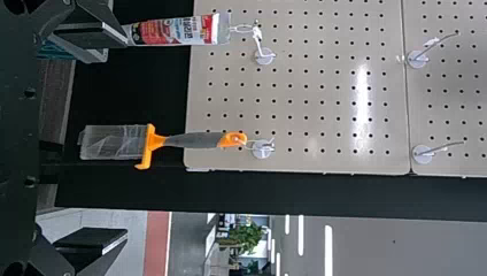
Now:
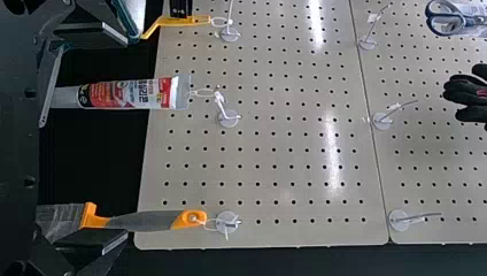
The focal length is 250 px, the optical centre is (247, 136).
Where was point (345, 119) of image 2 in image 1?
[378, 57]
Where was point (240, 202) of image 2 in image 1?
[274, 133]
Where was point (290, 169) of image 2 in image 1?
[320, 105]
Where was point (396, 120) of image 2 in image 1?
[433, 58]
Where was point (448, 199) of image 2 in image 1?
[476, 137]
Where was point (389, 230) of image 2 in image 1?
[412, 162]
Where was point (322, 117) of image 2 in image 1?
[355, 56]
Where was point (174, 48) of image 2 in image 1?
out of view
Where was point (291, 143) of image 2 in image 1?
[323, 80]
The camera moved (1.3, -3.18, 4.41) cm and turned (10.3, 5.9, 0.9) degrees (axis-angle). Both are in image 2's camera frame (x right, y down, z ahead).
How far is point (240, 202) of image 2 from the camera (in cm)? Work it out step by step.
Same point in image 1: (274, 133)
Lens distortion: small
Corrected for the turn = (274, 133) rotated by (-10.3, -5.9, -0.9) degrees = (249, 178)
Parallax in y = 178 - 202 = -24 px
Pixels from centre = 178 - 136 = 42 px
Depth = (focal length * move down - pixels from centre * move ahead) / parallax = (250 * (-3.18) - 42 * 4.41) / (-24) = (-795 - 185.22) / (-24) = -980.22 / (-24) = 40.8 cm
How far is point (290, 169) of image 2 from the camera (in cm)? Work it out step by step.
Same point in image 1: (320, 105)
Lens distortion: small
Corrected for the turn = (320, 105) rotated by (-10.3, -5.9, -0.9) degrees = (292, 149)
Parallax in y = 149 - 169 = -20 px
Pixels from centre = 149 - 136 = 13 px
Depth = (focal length * move down - pixels from centre * move ahead) / parallax = (250 * (-3.18) - 13 * 4.41) / (-20) = (-795 - 57.33) / (-20) = -852.33 / (-20) = 42.6 cm
